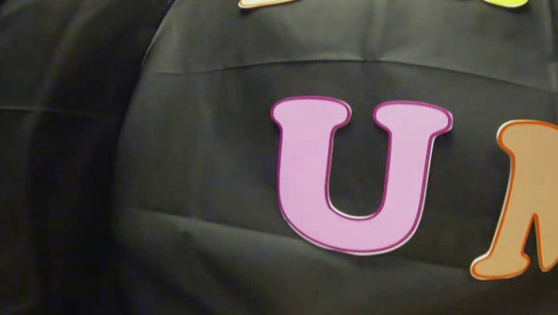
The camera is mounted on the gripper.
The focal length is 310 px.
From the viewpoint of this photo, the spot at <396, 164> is 44 cm away.
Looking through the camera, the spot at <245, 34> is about 62 cm away.
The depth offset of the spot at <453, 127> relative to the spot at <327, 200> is -10 cm.
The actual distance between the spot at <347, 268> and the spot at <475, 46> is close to 51 cm.
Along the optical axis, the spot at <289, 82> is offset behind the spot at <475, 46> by 15 cm.
